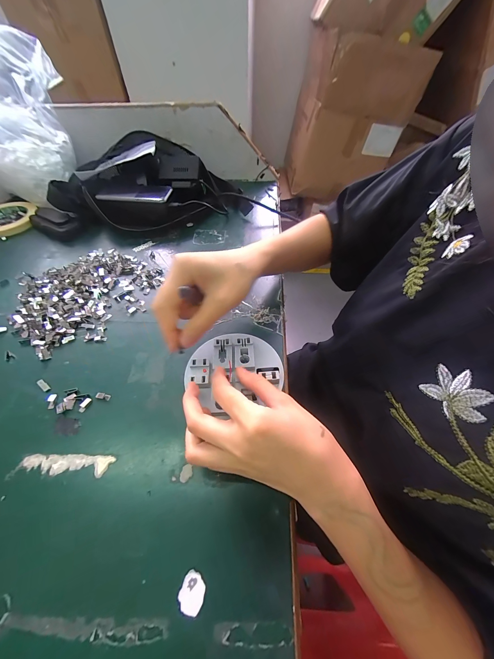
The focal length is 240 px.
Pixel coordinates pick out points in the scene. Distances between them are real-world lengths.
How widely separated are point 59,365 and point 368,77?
4.778 ft

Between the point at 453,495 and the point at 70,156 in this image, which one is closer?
the point at 453,495

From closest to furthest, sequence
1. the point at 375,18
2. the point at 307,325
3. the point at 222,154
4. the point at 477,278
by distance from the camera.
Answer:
the point at 477,278 < the point at 222,154 < the point at 375,18 < the point at 307,325

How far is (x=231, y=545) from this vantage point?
0.632 feet

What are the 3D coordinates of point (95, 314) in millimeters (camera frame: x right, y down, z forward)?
(-202, -20, 326)

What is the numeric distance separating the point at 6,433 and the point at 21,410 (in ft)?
0.077

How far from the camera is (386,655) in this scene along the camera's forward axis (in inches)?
13.44

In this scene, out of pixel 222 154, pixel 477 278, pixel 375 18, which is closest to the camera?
pixel 477 278

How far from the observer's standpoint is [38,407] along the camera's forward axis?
25.5 cm

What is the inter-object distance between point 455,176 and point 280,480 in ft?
0.926

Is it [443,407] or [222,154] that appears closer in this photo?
[443,407]

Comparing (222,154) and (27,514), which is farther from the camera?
(222,154)

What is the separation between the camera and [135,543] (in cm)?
19.1

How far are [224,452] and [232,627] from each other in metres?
0.107

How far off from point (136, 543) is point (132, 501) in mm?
29

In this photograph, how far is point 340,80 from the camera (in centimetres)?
97.9

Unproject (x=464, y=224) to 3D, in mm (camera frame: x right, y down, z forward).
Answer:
(166, -80, 187)

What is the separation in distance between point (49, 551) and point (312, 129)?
1486 millimetres

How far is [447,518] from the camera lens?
17.0 cm

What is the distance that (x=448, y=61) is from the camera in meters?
0.947

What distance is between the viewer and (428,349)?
0.189 metres

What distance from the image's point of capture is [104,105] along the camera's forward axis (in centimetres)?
47.1

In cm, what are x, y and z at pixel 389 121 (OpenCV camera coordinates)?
(62.9, -91.9, 107.9)
